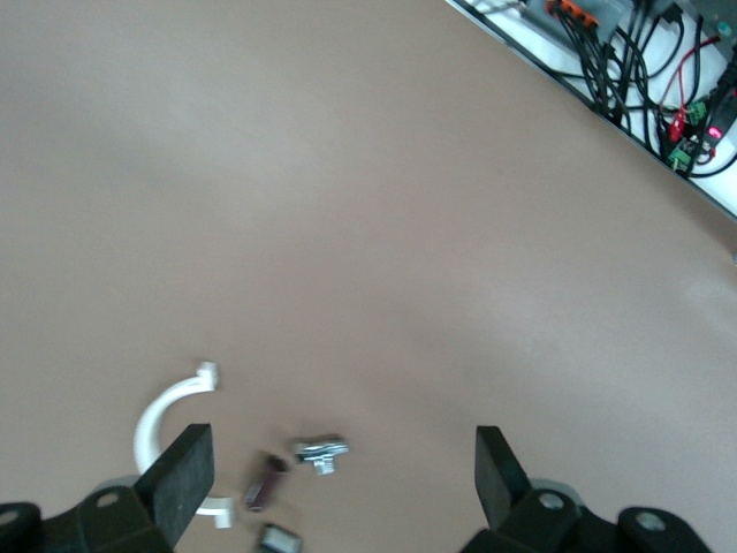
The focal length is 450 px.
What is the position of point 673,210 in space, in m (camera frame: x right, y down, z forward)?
(0.360, -0.085, 0.529)

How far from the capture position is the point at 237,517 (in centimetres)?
55.2

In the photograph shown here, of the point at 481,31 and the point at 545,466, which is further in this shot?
the point at 545,466

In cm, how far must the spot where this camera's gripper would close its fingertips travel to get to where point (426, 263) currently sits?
37.5

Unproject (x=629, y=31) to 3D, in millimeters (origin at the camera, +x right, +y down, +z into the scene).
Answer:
(275, -267, 473)

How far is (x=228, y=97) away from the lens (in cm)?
48.7

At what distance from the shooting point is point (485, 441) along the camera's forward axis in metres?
0.138

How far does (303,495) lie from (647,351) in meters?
0.464

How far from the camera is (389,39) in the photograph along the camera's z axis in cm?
48.8

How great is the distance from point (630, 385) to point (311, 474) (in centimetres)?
41.3

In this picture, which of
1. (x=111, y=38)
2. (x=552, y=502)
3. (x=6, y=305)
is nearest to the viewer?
(x=552, y=502)

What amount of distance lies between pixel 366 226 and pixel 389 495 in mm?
337

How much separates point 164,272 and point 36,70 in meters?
0.249

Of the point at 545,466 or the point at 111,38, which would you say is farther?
the point at 545,466

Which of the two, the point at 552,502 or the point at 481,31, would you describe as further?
the point at 481,31

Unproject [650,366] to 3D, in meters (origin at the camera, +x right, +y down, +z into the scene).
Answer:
(0.348, 0.107, 0.554)

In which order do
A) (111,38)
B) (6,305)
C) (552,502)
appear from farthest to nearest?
(6,305), (111,38), (552,502)

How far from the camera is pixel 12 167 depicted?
48.5 cm

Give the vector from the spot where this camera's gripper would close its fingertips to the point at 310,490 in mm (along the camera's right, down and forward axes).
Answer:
(-66, 197, 387)

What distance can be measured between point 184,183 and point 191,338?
0.177 metres

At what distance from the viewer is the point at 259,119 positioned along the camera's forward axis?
1.613ft

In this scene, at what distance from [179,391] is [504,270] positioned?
0.405 meters

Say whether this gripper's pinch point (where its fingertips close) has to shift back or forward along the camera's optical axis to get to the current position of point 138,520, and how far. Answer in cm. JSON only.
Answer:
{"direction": "back", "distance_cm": 6.9}

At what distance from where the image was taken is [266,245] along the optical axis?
51.0cm

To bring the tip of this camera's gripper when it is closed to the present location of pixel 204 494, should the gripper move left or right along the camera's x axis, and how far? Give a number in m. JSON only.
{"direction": "left", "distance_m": 0.045}

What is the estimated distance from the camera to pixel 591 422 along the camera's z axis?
1.835ft

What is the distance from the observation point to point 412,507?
0.562 metres
